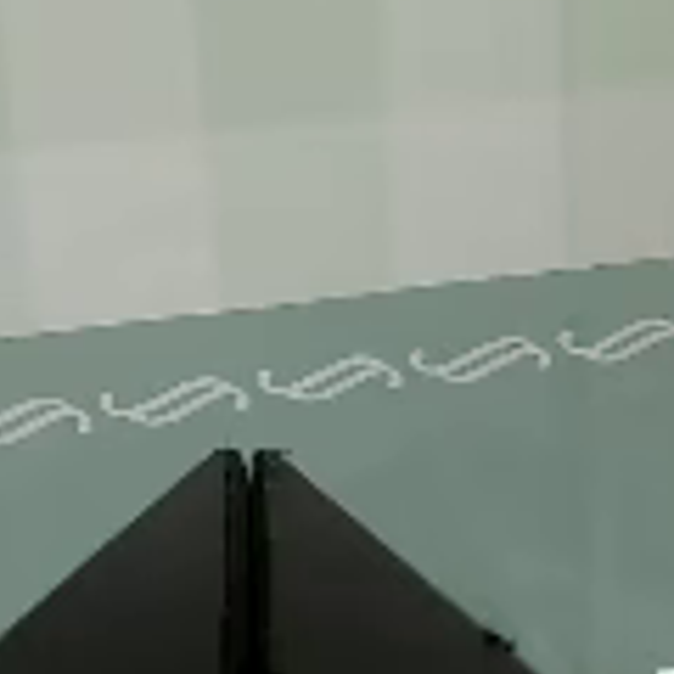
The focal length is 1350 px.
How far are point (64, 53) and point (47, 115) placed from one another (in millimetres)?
13

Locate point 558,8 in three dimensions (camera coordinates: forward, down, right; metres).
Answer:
(0.289, -0.070, 0.047)

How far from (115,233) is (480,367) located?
0.088m

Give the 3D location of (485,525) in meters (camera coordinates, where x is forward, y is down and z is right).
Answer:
(0.317, 0.044, 0.034)

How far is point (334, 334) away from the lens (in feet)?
0.974

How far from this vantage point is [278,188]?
285mm

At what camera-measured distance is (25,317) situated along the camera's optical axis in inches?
11.05

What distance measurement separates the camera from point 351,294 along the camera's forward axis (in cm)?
29.6

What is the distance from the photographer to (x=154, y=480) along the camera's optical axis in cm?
29.6

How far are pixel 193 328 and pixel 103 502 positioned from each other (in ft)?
0.143

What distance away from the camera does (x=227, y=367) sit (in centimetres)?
29.4

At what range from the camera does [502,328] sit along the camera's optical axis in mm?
306

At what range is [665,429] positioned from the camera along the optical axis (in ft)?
1.054

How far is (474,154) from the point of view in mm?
293

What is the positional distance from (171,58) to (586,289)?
0.351 feet

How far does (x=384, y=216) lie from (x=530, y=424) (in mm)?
61

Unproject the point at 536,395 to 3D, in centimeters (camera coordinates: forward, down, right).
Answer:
(31.2, 1.3, 4.5)
